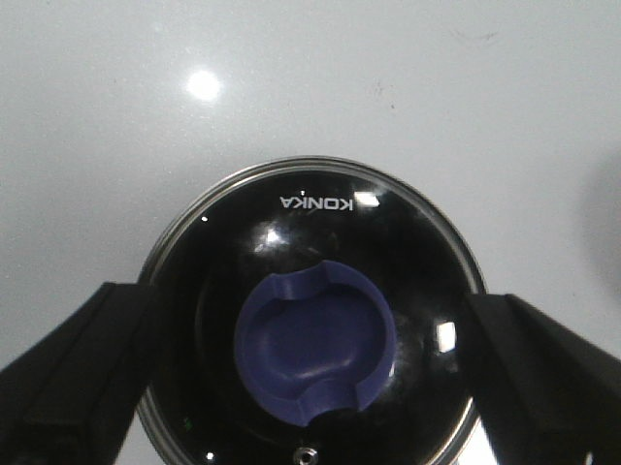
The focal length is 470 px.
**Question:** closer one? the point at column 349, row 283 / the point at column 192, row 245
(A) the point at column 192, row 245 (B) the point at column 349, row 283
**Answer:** B

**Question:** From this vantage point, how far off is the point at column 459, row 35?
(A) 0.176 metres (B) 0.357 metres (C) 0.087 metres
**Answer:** B

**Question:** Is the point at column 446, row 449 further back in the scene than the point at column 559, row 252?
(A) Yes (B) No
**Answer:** B

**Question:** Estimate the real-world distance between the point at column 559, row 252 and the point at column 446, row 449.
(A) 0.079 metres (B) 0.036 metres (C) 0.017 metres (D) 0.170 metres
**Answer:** D

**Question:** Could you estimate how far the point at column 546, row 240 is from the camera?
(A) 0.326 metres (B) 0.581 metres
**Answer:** A

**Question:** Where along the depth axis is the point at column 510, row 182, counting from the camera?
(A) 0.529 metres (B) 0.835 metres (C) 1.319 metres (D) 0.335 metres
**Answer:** D

